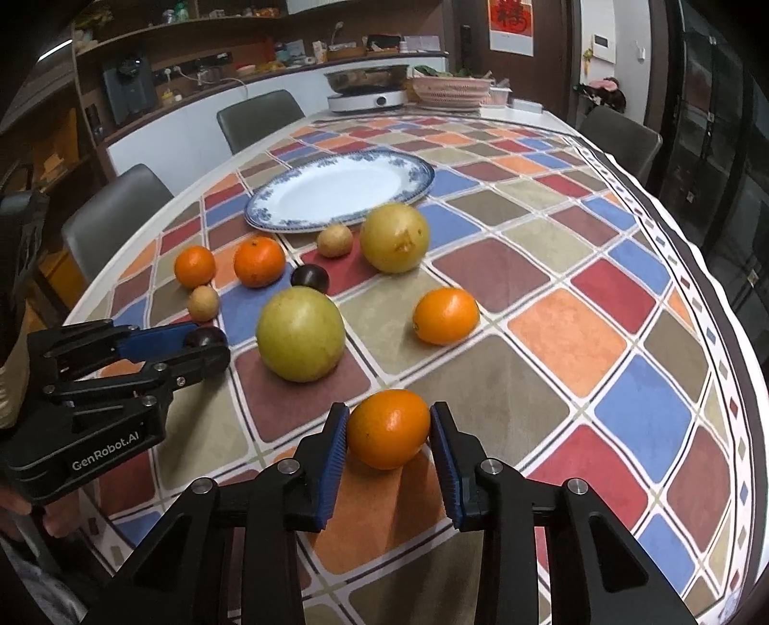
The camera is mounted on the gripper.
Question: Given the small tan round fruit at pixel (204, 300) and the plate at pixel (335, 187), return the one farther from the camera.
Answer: The plate

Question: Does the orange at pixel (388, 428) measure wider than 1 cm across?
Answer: Yep

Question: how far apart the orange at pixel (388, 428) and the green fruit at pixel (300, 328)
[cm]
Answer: 6.4 cm

